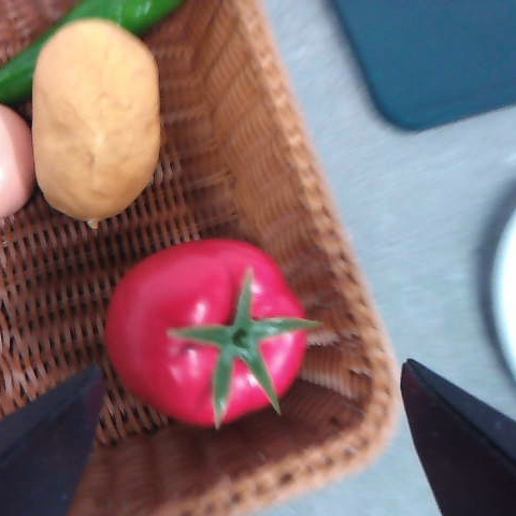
The lateral offset of the brown wicker basket at column 326, row 226 from the gripper fingertips is 31 mm right.
The lateral offset of the glossy red tomato at column 208, row 329 from the gripper fingertips is 18 mm left.
The lateral offset of the green pepper at column 8, row 83 from the gripper fingertips is 127 mm left.
Moving straight along its axis, the tool tip reaches the level of the green pepper at column 8, row 83 after 161 mm.
